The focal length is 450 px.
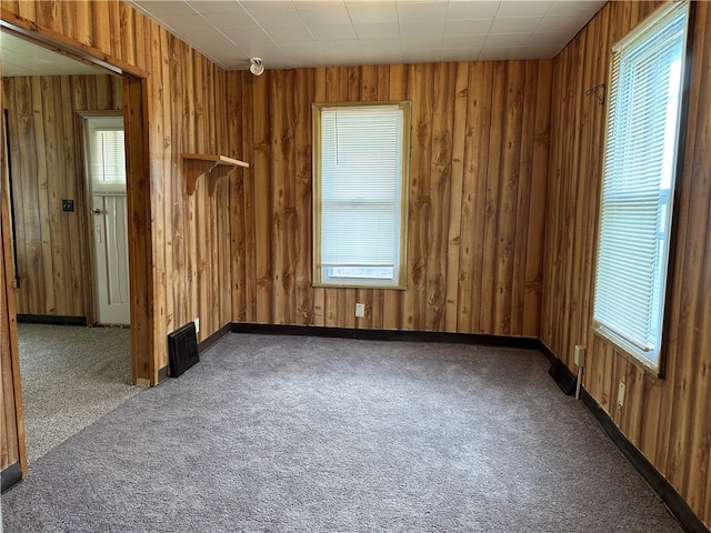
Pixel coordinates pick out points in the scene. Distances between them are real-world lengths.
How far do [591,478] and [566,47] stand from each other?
2.97 meters

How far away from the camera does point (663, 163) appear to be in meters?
2.01

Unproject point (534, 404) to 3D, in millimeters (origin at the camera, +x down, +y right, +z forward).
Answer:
(862, 1118, 2822)

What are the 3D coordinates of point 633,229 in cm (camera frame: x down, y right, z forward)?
(-18, 138, 224)

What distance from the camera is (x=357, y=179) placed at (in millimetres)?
4070

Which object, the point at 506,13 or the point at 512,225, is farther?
the point at 512,225

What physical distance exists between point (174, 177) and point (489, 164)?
254 centimetres

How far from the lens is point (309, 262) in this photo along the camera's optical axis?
4.23 m

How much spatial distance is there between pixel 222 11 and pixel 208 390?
242 cm

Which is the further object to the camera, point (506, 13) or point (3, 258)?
point (506, 13)

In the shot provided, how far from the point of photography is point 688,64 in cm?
183

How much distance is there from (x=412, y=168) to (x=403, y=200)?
0.29m

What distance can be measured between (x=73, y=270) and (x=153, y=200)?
2.25 meters

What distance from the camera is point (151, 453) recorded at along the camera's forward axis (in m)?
2.23

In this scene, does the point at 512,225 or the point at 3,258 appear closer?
the point at 3,258

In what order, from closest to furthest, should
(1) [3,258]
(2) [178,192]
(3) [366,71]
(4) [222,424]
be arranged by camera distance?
(1) [3,258]
(4) [222,424]
(2) [178,192]
(3) [366,71]

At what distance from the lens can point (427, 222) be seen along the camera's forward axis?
4.02 m

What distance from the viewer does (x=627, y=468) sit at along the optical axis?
215cm

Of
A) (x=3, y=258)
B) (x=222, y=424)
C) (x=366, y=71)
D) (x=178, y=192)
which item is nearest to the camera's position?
(x=3, y=258)

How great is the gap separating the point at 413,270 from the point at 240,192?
5.82 ft

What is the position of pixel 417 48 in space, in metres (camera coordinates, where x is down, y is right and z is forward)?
(-1.68, 0.47, 3.48)

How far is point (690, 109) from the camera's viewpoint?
1807mm

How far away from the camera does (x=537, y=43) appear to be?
3355 mm
